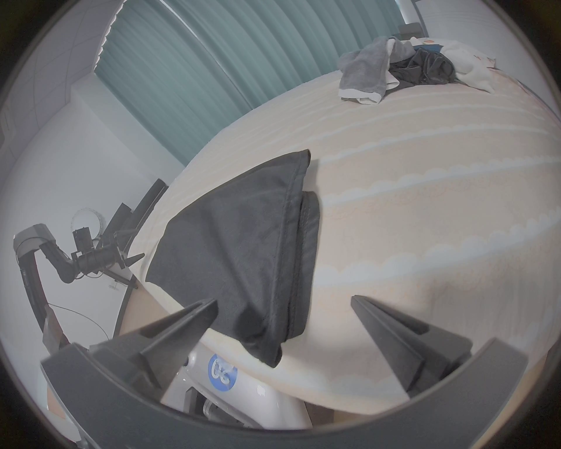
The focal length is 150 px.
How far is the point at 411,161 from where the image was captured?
12.0 cm

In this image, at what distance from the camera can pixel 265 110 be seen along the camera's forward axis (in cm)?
70.8

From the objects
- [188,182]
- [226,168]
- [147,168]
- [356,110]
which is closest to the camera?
[356,110]

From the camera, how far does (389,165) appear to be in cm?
13.2

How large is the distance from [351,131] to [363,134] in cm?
2.4

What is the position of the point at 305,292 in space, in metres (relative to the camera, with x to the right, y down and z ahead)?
(0.019, 0.051, 0.108)

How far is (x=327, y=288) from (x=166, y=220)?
1.873 feet

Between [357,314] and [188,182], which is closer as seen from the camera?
[357,314]

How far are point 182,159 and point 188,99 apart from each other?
108.0cm

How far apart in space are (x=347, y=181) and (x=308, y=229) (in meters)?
0.069

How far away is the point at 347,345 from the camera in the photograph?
7.6 cm

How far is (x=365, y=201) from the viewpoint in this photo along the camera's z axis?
126 mm

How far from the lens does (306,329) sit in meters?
0.094

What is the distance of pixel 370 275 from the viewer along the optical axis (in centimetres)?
9.2

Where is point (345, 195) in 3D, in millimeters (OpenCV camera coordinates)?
(65, -29, 142)

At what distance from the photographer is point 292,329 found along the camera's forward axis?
9.6 cm

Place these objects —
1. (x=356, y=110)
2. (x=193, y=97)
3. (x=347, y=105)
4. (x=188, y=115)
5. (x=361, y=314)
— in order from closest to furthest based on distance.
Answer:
(x=361, y=314) → (x=356, y=110) → (x=347, y=105) → (x=193, y=97) → (x=188, y=115)

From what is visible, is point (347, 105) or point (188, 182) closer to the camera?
point (347, 105)

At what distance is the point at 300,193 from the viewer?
0.148 metres

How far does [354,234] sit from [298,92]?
87.9cm

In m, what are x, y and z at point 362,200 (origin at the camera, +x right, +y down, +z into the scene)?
(0.076, -0.023, 0.129)

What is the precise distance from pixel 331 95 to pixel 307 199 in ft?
1.396
